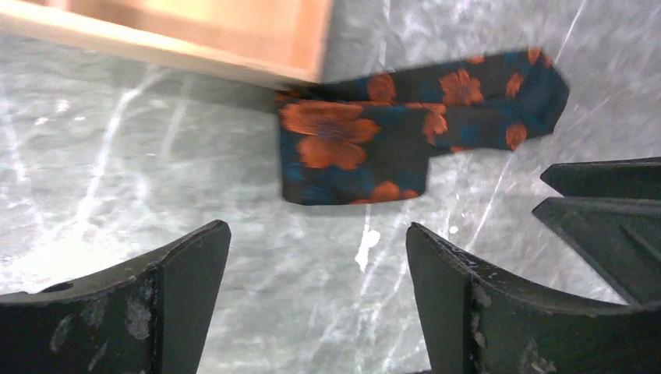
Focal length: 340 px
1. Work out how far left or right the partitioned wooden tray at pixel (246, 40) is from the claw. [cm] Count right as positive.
-4.6
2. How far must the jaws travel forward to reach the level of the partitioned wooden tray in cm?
11.8
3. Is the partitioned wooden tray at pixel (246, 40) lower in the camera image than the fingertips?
no
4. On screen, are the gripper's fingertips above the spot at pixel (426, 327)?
yes
